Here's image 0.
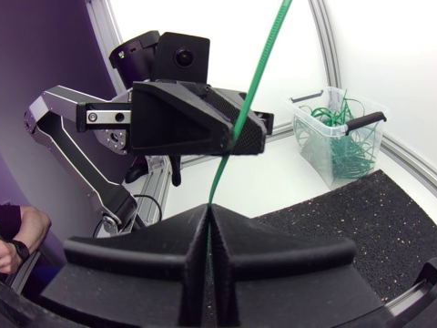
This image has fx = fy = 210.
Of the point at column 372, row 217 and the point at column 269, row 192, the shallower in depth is the point at column 372, row 217.
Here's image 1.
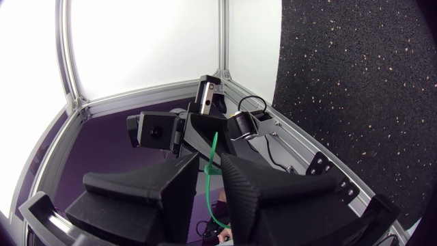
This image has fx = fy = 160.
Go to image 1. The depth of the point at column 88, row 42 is 46.6 cm.
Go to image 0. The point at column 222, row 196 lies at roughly 55.6 cm from the camera.
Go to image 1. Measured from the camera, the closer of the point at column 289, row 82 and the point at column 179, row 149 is the point at column 179, row 149.
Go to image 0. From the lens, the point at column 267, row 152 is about 68.2 cm away.
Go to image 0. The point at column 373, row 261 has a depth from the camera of 24.7 cm.
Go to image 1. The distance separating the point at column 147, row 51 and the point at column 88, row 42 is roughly 29.9 cm.
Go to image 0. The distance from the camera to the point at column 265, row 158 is 65.4 cm.
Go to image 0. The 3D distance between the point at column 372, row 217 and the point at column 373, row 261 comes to 10.4 cm.
